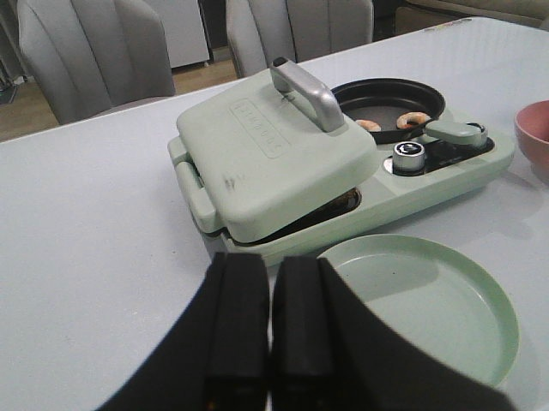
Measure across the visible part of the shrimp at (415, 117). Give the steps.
Actual size ≈ 4.1 cm
Opposite edges: (396, 124), (426, 114)
Size in pixels = √((426 − 396)² + (124 − 114)²) = 32 px
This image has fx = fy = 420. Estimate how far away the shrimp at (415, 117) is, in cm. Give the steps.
Distance = focal length × actual size / size in pixels = 420 × 4.1 / 32 = 53.8 cm
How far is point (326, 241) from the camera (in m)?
0.424
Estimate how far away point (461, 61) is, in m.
0.846
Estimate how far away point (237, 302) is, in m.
0.090
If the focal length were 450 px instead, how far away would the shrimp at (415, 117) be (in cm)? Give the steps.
Distance = focal length × actual size / size in pixels = 450 × 4.1 / 32 = 57.7 cm
